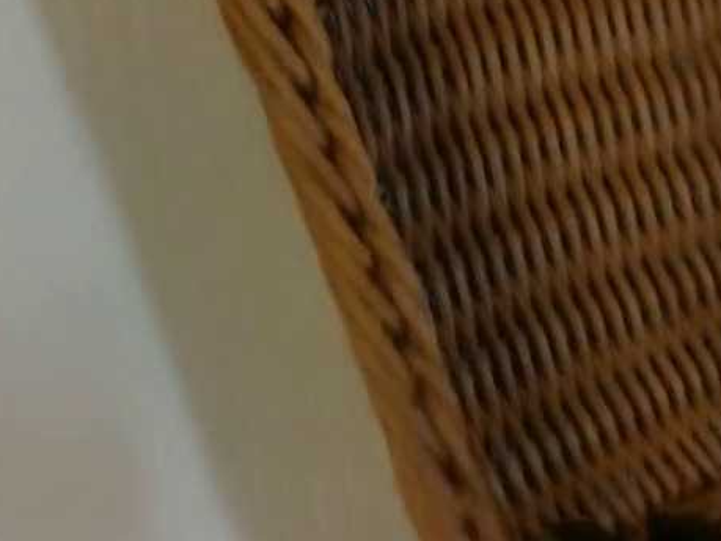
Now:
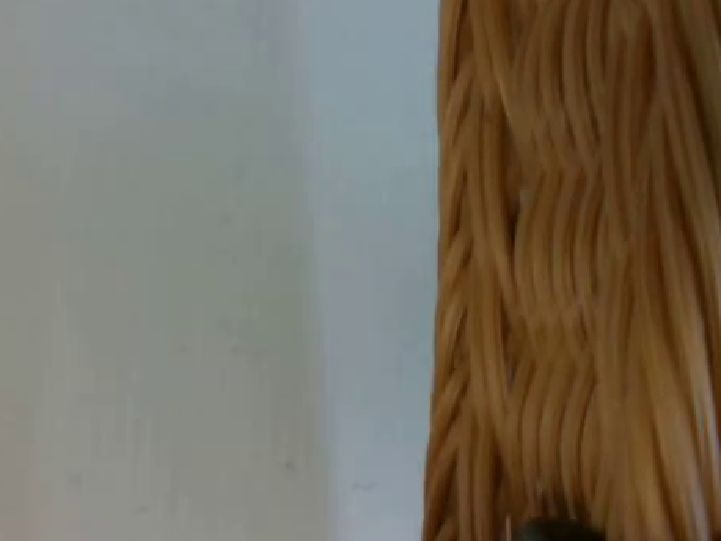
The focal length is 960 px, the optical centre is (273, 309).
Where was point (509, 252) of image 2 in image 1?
moved
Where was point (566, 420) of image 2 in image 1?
moved
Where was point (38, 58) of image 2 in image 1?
out of view
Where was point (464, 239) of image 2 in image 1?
moved
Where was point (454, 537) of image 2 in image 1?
moved
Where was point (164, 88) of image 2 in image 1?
out of view
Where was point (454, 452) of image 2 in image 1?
moved
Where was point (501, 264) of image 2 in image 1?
moved
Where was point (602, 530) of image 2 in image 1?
on the gripper
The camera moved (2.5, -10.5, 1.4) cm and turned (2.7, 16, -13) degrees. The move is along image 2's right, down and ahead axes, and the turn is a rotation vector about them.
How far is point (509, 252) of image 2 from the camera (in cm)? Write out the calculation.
In image 1: it moved, so can't triangulate
Depth ≈ 12.0 cm
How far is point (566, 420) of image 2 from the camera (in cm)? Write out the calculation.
In image 1: it moved, so can't triangulate
Depth ≈ 11.1 cm
